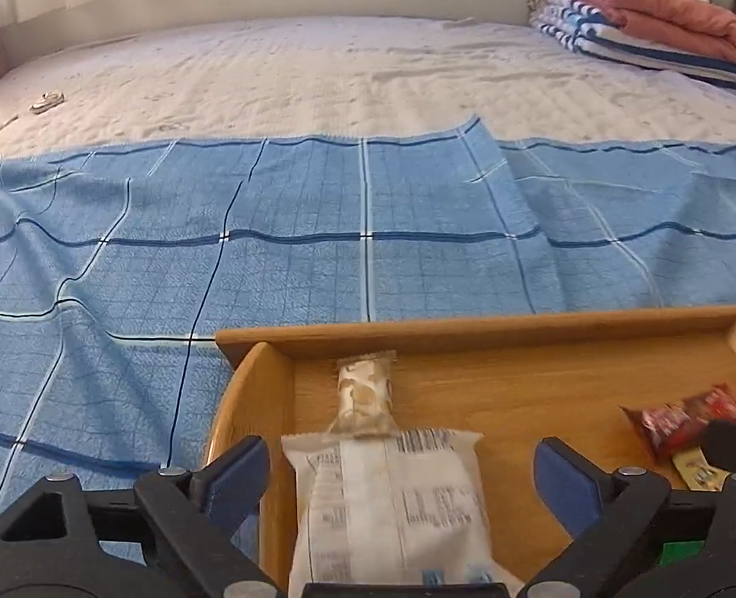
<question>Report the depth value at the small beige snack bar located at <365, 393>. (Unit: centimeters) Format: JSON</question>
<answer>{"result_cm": 23.3}</answer>
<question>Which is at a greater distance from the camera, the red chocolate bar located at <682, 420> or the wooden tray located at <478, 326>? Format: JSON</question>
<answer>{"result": "wooden tray"}</answer>
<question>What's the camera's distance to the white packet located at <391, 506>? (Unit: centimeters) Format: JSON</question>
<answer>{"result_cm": 17.8}</answer>
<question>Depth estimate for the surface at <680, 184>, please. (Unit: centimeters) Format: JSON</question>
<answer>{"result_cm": 46.6}</answer>
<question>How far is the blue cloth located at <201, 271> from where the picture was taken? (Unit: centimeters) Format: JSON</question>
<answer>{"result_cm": 35.3}</answer>
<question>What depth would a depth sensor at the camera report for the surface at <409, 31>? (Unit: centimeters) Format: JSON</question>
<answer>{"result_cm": 106.3}</answer>
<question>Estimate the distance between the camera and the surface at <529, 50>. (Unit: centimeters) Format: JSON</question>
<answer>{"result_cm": 100.0}</answer>
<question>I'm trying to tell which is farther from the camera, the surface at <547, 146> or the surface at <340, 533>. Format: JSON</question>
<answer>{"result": "surface at <547, 146>"}</answer>
